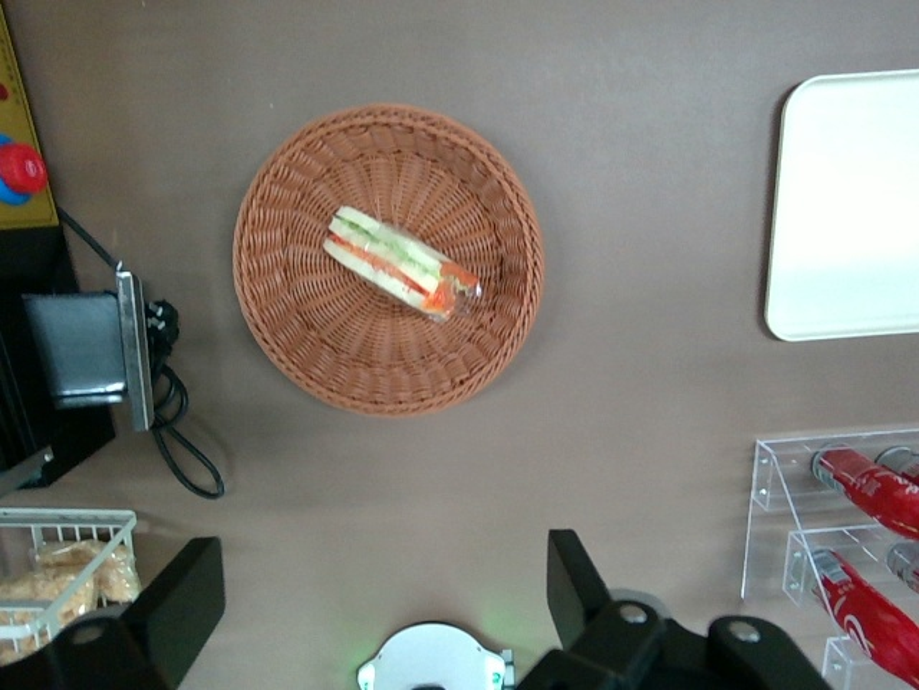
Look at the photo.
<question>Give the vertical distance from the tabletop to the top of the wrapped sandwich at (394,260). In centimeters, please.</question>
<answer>13 centimeters</answer>
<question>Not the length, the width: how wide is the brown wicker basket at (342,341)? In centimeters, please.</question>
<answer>29 centimeters</answer>
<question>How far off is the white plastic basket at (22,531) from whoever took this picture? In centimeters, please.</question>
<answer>65 centimeters</answer>
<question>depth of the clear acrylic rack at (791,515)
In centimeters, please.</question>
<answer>68 centimeters</answer>
